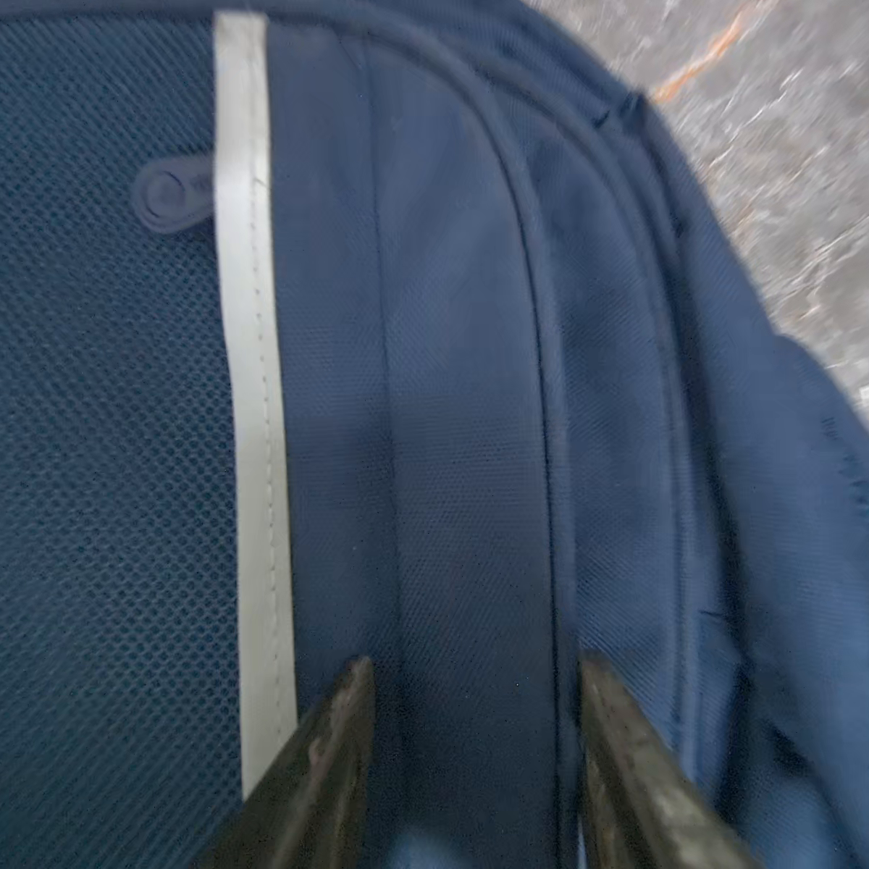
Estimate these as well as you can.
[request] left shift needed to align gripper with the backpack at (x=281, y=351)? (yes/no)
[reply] Yes.
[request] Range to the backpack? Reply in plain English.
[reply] About 3.5 inches.
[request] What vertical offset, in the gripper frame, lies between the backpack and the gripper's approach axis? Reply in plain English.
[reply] Should be 2.3 inches up.
